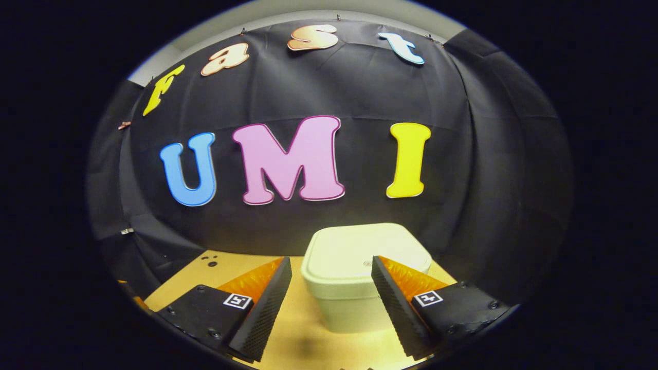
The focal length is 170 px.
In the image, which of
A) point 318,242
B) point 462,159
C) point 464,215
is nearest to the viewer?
point 318,242

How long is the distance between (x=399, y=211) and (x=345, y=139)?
0.370m

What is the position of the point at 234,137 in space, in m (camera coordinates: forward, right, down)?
(0.455, -0.310, -0.195)

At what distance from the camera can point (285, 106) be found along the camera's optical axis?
449 mm

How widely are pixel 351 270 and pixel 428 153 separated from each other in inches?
21.36

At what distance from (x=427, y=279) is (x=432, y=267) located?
56.3 cm

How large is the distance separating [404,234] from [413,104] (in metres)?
0.500

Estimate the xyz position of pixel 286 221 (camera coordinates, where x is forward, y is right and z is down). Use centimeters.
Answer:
(58.7, -15.9, 13.1)

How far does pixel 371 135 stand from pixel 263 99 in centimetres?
37.8

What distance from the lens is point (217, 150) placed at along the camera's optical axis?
1.507ft

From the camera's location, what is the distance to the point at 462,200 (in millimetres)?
606

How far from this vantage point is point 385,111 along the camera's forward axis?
0.472 m

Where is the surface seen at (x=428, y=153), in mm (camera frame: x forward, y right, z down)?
(527, 373, -155)

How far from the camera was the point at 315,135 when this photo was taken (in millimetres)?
486

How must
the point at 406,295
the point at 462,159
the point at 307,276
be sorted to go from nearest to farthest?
the point at 406,295, the point at 307,276, the point at 462,159

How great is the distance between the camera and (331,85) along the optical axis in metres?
0.438

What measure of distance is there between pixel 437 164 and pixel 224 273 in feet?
3.340

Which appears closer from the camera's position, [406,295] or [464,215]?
[406,295]

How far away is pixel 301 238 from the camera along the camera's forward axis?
0.623m

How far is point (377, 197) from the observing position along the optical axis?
57.4cm

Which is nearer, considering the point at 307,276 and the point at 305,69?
the point at 307,276

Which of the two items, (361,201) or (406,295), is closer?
(406,295)

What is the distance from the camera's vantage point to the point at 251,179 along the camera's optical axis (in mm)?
513
